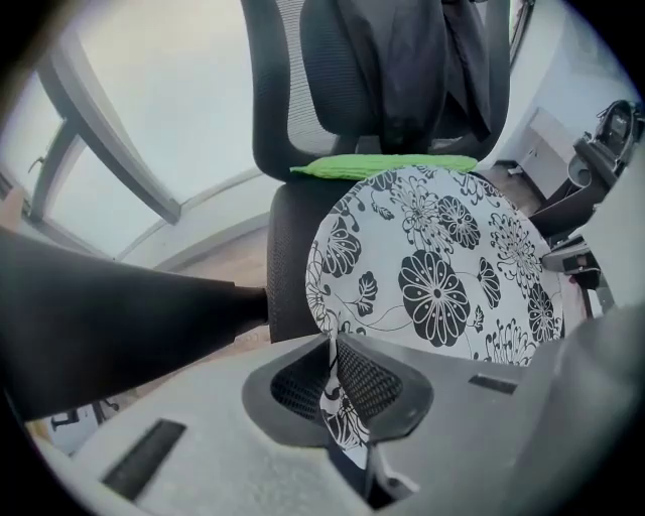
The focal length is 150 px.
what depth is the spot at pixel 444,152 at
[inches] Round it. 8 in
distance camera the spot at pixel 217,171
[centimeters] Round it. 69 cm
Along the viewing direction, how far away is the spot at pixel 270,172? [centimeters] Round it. 22 cm
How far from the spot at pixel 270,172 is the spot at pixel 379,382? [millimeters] 286 mm
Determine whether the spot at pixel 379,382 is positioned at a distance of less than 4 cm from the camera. no
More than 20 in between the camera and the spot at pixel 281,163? no
